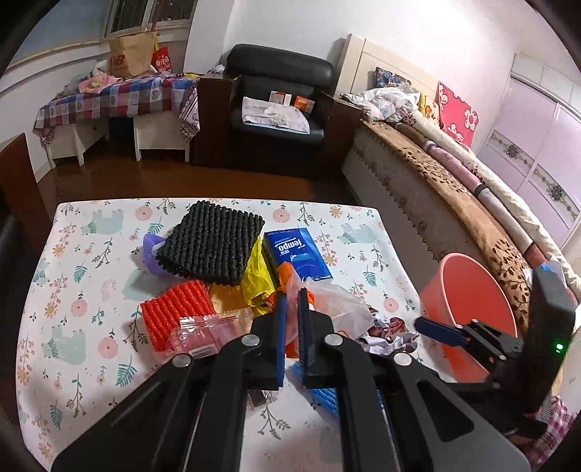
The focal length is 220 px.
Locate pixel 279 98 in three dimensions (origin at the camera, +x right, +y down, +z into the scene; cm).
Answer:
(-8.0, -91.7, 124.3)

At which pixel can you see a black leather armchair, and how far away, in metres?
(280, 98), 1.243 metres

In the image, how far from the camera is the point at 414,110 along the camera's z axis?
1113 millimetres

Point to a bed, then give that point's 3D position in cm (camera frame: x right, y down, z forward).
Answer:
(454, 182), at (68.3, -24.1, 73.1)

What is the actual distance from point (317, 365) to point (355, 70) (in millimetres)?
1931

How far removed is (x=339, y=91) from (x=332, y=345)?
1.863m

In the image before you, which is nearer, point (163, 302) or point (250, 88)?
point (163, 302)

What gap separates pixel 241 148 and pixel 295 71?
76.7 cm

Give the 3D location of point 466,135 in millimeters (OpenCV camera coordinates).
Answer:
(1961, -1165, 1722)

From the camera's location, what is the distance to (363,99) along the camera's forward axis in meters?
1.185

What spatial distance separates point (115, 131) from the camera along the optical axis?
4.057 feet

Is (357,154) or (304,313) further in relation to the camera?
(357,154)

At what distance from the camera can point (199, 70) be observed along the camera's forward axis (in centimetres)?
120.7

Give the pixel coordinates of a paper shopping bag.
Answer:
[133,55]

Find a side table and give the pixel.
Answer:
[116,98]

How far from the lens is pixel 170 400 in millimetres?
45

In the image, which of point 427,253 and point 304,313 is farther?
point 427,253

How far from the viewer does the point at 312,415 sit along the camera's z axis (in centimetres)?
14.4

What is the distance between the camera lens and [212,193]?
1.079 m

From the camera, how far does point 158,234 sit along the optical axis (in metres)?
0.233

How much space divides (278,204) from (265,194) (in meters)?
0.888

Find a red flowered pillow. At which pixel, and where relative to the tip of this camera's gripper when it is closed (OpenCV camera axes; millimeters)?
(456,114), offset (1730, -1342, 1456)
